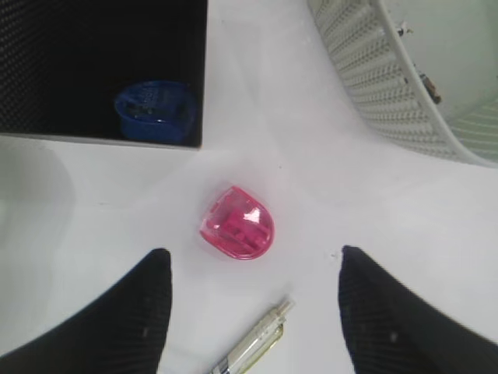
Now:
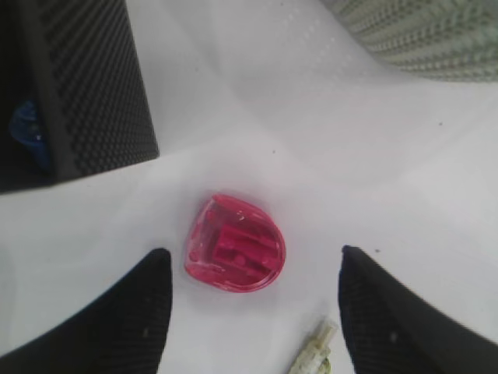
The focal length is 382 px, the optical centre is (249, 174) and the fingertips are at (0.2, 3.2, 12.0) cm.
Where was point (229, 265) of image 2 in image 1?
[232, 237]
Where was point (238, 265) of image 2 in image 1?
[238, 239]
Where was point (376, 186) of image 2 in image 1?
[346, 209]
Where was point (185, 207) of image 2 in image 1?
[210, 189]
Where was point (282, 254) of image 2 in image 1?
[270, 239]
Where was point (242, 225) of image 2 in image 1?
[247, 212]
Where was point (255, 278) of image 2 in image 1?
[248, 251]
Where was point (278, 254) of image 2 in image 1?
[268, 238]
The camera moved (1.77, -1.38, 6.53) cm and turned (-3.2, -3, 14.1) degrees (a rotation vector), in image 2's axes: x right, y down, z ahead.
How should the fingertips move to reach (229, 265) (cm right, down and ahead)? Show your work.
In image 1: (232, 237)
Lens distortion: small
Without the rotation = (232, 237) rotated by (3.2, 3, -14.1) degrees = (265, 215)
Shift in y = 215 - 265 = -50 px
Pixels from centre = 215 - 174 = 41 px
Depth = (focal length * move down - pixels from centre * move ahead) / shift = (382 * (-1.38) - 41 * 6.53) / (-50) = (-527.16 - 267.73) / (-50) = -794.89 / (-50) = 15.9 cm
Right of the camera = (x - centre x) * depth / focal length = (229 - 249) * 15.9 / 382 = -0.8 cm
Down from the camera = (y - centre y) * depth / focal length = (265 - 174) * 15.9 / 382 = 3.8 cm
Offset = (right, down, depth) - fingertips = (-0.8, 3.8, 15.9) - (0.2, 3.2, 12.0) = (-1.0, 0.6, 3.9) cm
Between the fingers? no
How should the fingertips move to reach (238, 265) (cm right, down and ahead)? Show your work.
In image 1: (238, 239)
Lens distortion: small
Without the rotation = (238, 239) rotated by (3.2, 3, -14.1) degrees = (271, 216)
Shift in y = 216 - 265 = -49 px
Pixels from centre = 216 - 174 = 42 px
Depth = (focal length * move down - pixels from centre * move ahead) / shift = (382 * (-1.38) - 42 * 6.53) / (-49) = (-527.16 - 274.26) / (-49) = -801.42 / (-49) = 16.4 cm
Right of the camera = (x - centre x) * depth / focal length = (238 - 249) * 16.4 / 382 = -0.5 cm
Down from the camera = (y - centre y) * depth / focal length = (265 - 174) * 16.4 / 382 = 3.9 cm
Offset = (right, down, depth) - fingertips = (-0.5, 3.9, 16.4) - (0.2, 3.2, 12.0) = (-0.7, 0.7, 4.4) cm
Between the fingers? no
